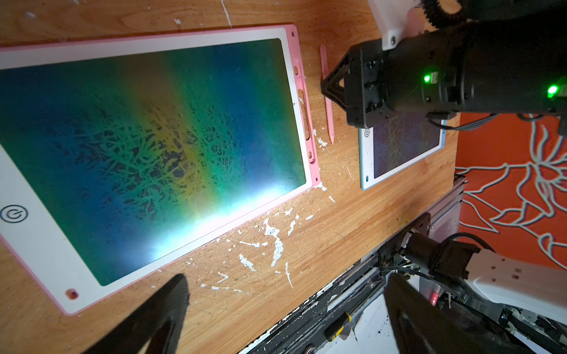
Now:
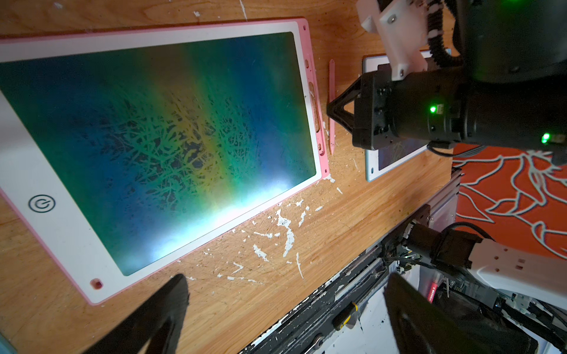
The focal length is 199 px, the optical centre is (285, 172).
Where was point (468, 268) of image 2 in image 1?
[465, 279]
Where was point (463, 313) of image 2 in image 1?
[465, 325]
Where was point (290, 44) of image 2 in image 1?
[277, 50]
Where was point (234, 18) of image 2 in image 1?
[217, 25]
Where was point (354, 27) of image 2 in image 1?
[347, 33]
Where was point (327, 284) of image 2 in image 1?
[319, 294]
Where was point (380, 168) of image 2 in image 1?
[376, 176]
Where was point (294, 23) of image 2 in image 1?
[281, 29]
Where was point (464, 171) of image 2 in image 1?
[468, 178]
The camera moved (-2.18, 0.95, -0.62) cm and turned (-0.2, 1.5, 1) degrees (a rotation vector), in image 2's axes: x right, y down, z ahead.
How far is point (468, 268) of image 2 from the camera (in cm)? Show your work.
Match in image 1: (465, 279)
Lens distortion: small, but non-square pixels can throw off triangulation
Estimated depth ≈ 35.8 cm
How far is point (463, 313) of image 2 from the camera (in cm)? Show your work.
Match in image 1: (465, 325)
Lens distortion: small, but non-square pixels can throw off triangulation
Estimated depth ≈ 64.3 cm
